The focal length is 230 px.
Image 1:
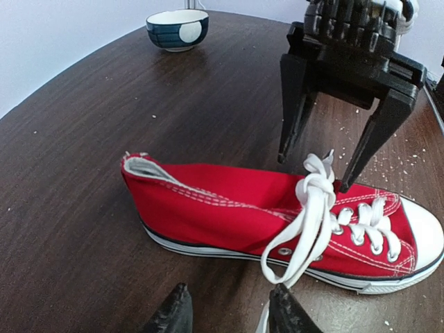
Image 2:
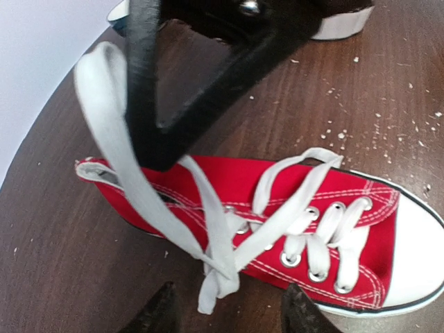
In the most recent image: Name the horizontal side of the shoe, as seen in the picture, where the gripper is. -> Left.
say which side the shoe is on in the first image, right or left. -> Right.
